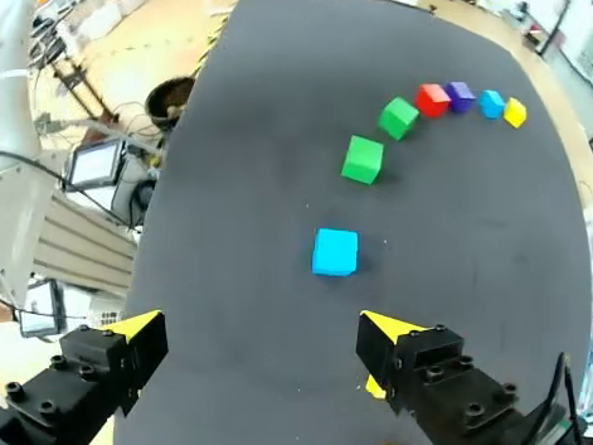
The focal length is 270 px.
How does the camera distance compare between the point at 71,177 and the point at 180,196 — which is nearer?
the point at 180,196

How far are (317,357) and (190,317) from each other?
109 mm

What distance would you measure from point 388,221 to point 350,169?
0.058 meters

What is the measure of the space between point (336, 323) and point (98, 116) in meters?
1.705

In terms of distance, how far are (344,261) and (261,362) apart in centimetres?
10.3

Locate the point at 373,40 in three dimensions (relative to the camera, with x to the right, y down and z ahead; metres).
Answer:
(0.124, -0.274, 0.325)

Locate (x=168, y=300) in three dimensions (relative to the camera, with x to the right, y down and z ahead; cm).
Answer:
(-10.8, 6.7, 20.1)

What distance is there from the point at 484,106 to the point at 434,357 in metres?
0.389

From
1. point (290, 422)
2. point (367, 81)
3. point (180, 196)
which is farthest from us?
point (367, 81)

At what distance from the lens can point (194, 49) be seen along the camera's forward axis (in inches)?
55.26

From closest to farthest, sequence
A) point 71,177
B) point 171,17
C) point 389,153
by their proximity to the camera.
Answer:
point 389,153
point 71,177
point 171,17

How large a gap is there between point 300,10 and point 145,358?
500 millimetres

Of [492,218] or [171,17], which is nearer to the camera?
[492,218]

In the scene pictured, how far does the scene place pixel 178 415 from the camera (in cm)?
16.8

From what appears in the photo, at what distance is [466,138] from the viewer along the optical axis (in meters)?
0.272

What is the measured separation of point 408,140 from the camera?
10.40 inches

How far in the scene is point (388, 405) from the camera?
0.177m

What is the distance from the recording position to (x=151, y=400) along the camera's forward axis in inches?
6.69

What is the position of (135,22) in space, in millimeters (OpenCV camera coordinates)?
(-1455, -1910, 1617)

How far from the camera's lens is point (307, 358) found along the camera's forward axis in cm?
19.2

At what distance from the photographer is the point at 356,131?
26.4cm

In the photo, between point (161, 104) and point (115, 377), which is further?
point (161, 104)

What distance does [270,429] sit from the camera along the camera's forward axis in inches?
6.67
